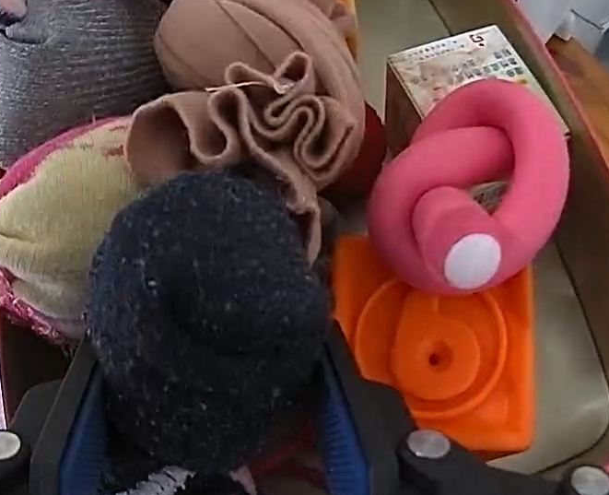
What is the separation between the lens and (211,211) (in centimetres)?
9.8

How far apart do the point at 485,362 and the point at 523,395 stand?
13 mm

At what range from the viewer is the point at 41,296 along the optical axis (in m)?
0.12

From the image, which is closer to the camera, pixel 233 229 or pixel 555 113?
pixel 233 229

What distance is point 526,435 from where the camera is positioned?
0.12 m

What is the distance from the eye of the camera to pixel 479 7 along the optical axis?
7.76 inches

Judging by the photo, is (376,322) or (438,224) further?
(376,322)

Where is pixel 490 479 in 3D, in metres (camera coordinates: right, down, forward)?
(0.028, 0.034, 0.074)

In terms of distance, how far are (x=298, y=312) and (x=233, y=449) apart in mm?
29

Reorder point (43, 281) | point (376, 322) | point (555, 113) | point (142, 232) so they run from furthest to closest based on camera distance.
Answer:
point (555, 113) > point (376, 322) > point (43, 281) > point (142, 232)

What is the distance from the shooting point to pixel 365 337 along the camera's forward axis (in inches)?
5.30

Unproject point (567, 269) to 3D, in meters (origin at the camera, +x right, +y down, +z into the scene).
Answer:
(0.095, 0.010, 0.188)

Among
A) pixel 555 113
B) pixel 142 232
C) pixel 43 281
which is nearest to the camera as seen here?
pixel 142 232

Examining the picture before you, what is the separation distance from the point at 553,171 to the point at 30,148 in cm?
13.3

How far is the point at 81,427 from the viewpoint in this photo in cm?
8.1

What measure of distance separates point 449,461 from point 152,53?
0.14m

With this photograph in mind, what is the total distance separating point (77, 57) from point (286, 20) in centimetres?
5.5

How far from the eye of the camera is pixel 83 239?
4.47 inches

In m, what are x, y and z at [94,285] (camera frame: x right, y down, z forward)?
(-0.038, 0.007, 0.098)

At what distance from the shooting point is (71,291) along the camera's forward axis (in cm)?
11.9

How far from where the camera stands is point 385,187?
5.08 inches

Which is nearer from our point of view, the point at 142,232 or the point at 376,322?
the point at 142,232

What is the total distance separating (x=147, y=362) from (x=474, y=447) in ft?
0.25
